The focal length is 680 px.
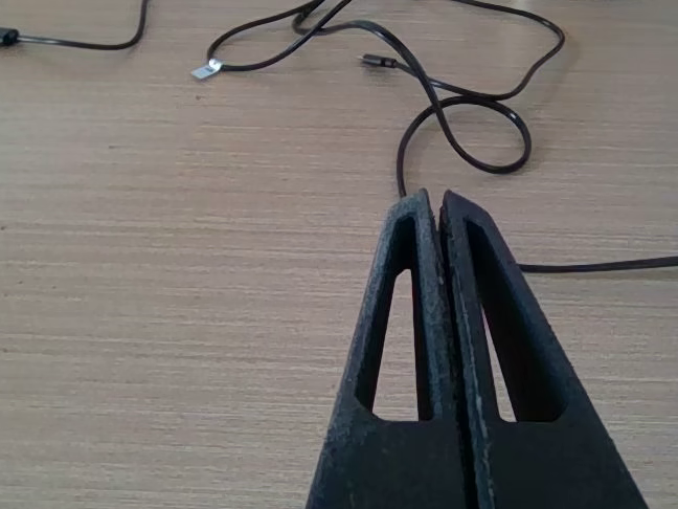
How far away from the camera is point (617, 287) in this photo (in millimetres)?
302

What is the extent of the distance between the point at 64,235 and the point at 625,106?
316 millimetres

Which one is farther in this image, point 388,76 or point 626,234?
point 388,76

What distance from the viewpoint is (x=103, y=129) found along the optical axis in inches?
15.07

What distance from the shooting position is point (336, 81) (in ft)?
1.336

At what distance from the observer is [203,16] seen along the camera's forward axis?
1.506 feet

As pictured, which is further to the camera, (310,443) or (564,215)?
(564,215)

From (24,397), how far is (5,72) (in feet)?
0.780

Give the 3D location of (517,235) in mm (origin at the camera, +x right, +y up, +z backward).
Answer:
(87, 10, -324)

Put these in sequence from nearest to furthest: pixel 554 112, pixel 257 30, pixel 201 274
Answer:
pixel 201 274 → pixel 554 112 → pixel 257 30

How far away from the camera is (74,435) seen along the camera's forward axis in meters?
0.262

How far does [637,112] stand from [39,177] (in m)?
0.334

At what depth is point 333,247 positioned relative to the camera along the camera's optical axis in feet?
1.053

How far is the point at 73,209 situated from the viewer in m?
0.342

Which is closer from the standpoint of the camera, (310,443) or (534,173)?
(310,443)

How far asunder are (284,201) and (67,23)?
0.230 metres

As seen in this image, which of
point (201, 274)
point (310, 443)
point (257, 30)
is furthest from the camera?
point (257, 30)

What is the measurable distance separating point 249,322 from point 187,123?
146mm

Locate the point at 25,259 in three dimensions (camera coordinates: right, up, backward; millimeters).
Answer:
(-146, -2, -322)

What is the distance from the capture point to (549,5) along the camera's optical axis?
0.461 metres

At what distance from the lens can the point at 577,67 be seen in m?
0.412

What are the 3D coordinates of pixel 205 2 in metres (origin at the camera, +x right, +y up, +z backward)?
(-0.094, 0.176, -0.471)

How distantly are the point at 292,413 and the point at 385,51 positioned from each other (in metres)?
0.255
